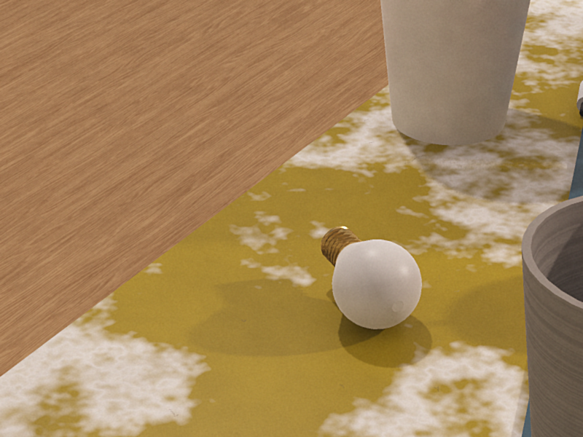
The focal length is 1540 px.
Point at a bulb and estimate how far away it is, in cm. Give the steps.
Pixel: (372, 279)
Edge pixels: (365, 241), (388, 327)
Size in the image = √((388 - 365)² + (327 - 241)²) = 89 px
Physical size ≈ 3.7 cm
Depth = focal length × physical size / size in the image = 1540 × 3.7 / 89 = 64.0 cm
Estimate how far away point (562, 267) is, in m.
0.532
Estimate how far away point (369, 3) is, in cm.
325.3
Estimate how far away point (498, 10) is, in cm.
76.8
